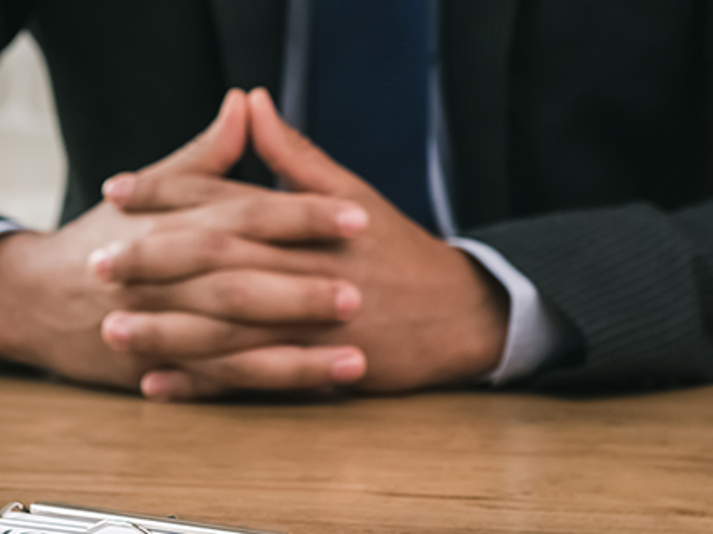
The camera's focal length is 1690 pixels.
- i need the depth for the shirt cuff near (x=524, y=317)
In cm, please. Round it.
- Roughly 74 centimetres.
